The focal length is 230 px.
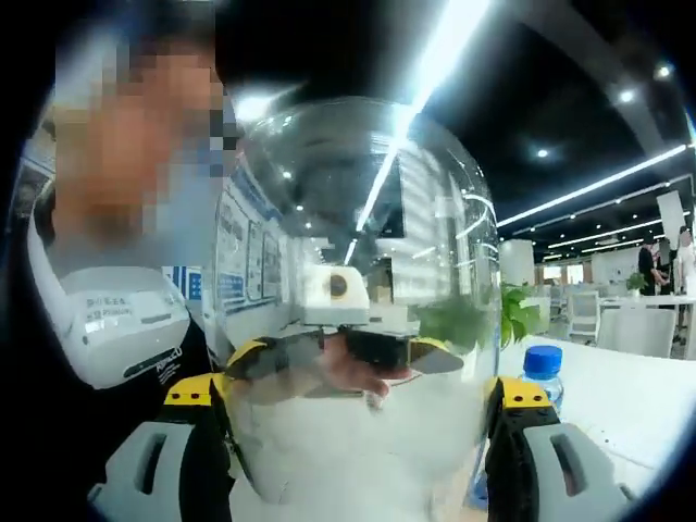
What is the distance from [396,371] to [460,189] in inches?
3.10

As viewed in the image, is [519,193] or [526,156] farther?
[519,193]

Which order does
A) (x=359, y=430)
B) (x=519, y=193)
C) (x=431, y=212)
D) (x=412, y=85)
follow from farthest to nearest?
1. (x=519, y=193)
2. (x=412, y=85)
3. (x=431, y=212)
4. (x=359, y=430)

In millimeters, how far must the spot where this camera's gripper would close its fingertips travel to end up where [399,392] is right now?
61

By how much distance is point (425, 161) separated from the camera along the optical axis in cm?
9.0

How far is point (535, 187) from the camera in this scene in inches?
109.35

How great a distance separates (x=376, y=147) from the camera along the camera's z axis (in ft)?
0.289

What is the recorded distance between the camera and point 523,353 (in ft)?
2.322

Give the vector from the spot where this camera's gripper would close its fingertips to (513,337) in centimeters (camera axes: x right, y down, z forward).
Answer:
(40.8, 13.3, 36.8)

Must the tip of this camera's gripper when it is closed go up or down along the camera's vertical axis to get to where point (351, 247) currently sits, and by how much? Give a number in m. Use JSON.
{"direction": "up", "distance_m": 0.062}

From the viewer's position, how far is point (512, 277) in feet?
16.551

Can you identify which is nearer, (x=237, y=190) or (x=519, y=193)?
(x=237, y=190)

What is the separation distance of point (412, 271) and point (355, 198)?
0.112ft

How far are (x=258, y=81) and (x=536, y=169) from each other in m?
3.732

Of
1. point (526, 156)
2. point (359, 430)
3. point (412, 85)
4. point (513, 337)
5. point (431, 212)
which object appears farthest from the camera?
point (526, 156)

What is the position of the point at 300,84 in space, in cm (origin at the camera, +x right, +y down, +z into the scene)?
(-57.8, -186.5, 174.0)

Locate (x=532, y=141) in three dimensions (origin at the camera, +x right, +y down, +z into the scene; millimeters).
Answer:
(2183, -1573, 1932)

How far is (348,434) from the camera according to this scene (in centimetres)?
6.0

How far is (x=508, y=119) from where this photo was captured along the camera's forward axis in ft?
5.753

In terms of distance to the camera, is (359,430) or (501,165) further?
(501,165)

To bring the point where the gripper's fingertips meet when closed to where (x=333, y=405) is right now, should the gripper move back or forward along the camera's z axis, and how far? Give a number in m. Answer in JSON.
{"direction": "back", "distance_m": 0.063}

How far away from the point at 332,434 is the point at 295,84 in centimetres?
262.4

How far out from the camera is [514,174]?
267.5 cm

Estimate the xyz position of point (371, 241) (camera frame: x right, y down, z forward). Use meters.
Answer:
(0.005, -0.009, 0.080)

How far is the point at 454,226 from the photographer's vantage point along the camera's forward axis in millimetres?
86

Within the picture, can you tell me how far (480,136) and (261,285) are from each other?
306.0cm

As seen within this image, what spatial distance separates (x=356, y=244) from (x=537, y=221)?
553.4cm
